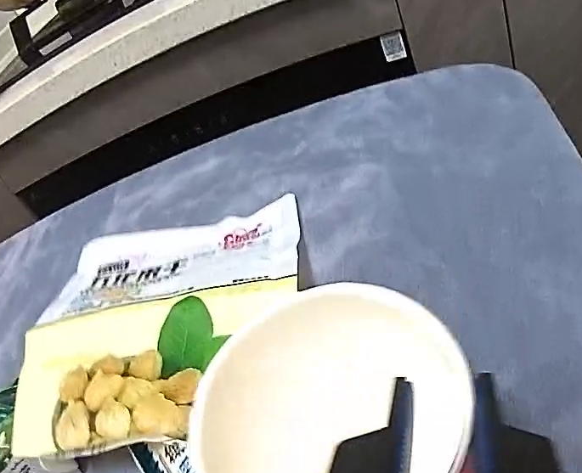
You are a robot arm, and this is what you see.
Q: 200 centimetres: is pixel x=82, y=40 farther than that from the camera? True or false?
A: False.
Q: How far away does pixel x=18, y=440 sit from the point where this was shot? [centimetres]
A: ~21.7 centimetres.
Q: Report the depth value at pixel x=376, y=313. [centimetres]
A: ~12.9 centimetres.
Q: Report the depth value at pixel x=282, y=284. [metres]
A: ~0.221 metres.
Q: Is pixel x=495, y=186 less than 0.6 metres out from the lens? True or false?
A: True.
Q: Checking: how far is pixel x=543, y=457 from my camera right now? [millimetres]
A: ~80 millimetres.
